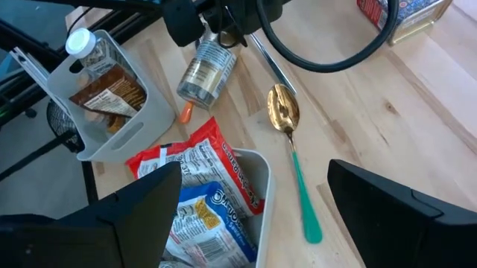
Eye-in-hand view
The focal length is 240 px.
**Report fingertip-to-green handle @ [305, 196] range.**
21.3 centimeters in a straight line.

